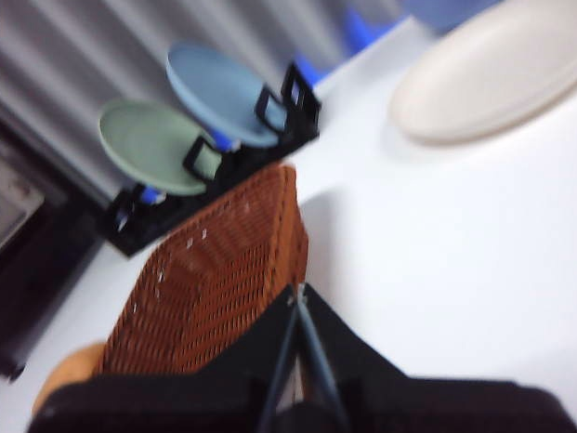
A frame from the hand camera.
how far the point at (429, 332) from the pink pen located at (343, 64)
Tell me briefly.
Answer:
This image doesn't seem to have a pink pen in it.
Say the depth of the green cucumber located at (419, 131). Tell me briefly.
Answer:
No green cucumber in view, so I can't say.
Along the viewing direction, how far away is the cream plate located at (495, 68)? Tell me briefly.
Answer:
The distance between the lens and the cream plate located at (495, 68) is 40.6 centimetres.
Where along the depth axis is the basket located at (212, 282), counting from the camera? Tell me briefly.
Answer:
The distance from the camera to the basket located at (212, 282) is 45.2 centimetres.
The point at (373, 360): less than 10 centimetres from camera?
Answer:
Yes.
